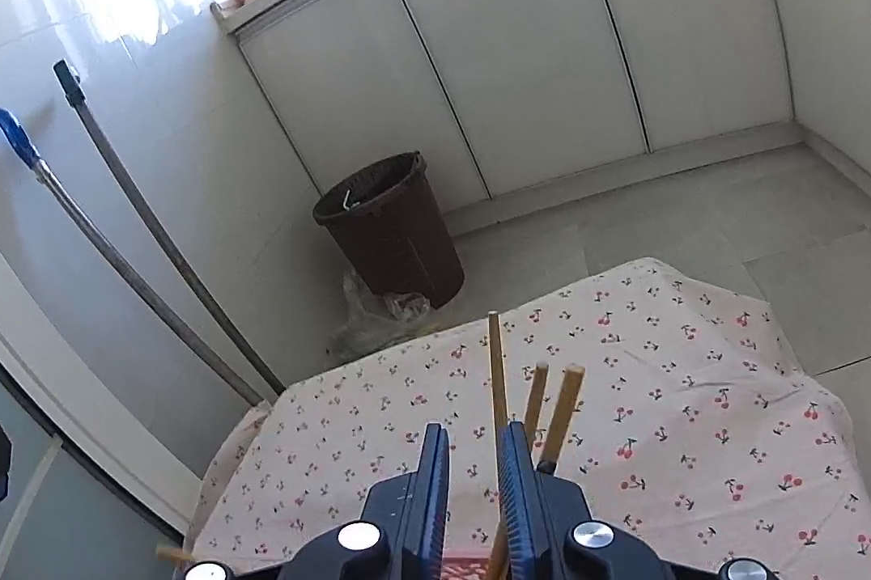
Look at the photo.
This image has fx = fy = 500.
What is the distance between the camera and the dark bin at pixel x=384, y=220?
941 mm.

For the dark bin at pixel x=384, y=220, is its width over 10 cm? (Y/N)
Y.

